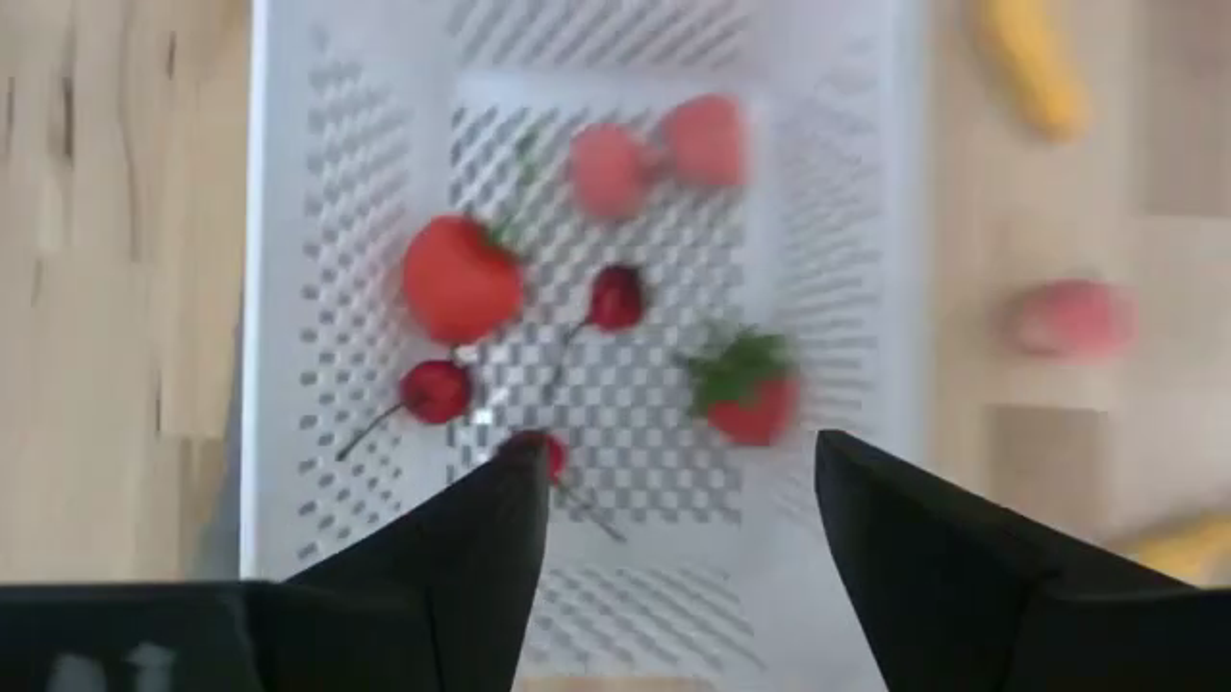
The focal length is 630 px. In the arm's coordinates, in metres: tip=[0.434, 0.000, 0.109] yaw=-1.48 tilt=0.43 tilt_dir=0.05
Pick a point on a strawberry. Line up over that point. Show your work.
Strawberry: pixel (747, 391)
Spot straight below the gripper: (646, 432)
Gap right in the image ≈ 0.029 m
Gap up in the image ≈ 0.013 m
Image right, in the arm's axes = (cos(yaw), sin(yaw)) = (cos(-1.48), sin(-1.48)) = (0.091, -0.996)
Image up, in the arm's axes = (-sin(yaw), cos(yaw)) = (0.996, 0.091)
Move = gap right × image right + gap up × image up = 0.029 × (0.091, -0.996) + 0.013 × (0.996, 0.091) = (0.016, -0.028) m
Target = tip + move = (0.434, 0.000) + (0.016, -0.028) = (0.450, -0.028) m
Length of the move = √(0.016² + (-0.028)²) = 0.032 m
Lined up to begin with (within 0.02 m)? 0.032 ≥ 0.02, so no
